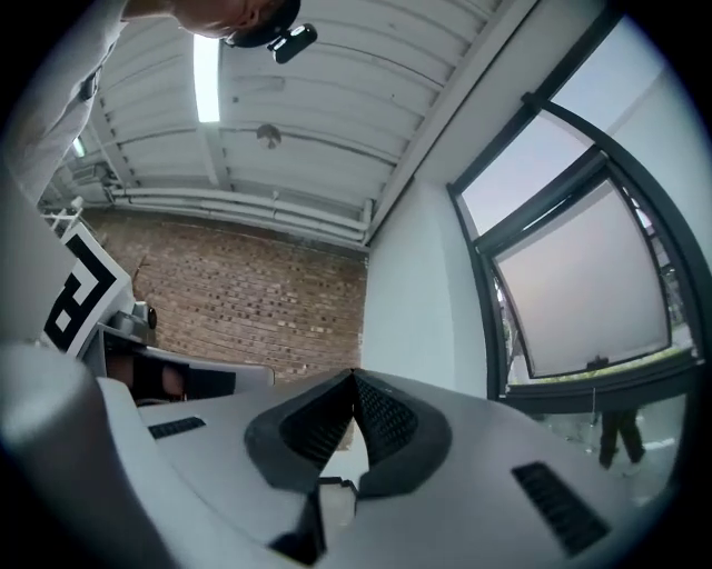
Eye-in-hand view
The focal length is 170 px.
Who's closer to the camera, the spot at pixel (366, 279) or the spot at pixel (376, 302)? the spot at pixel (376, 302)
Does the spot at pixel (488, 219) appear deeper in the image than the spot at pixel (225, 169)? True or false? false
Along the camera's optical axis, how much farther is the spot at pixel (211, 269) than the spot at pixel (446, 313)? approximately 0.70m
